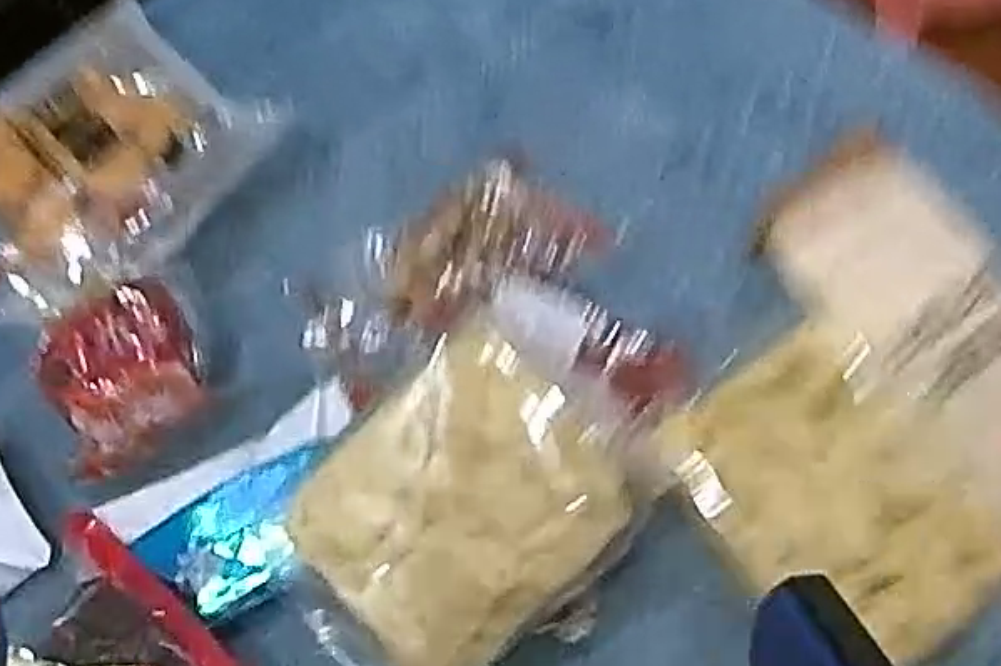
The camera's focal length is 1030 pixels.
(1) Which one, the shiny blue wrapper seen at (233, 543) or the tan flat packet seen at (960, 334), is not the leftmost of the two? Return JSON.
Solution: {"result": "the tan flat packet"}
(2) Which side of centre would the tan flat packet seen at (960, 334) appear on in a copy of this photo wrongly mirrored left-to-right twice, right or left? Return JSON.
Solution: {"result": "right"}
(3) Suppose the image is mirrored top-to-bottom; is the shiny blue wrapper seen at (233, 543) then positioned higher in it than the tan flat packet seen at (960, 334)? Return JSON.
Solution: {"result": "yes"}
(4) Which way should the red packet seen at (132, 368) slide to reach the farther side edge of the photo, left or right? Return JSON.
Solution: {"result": "right"}
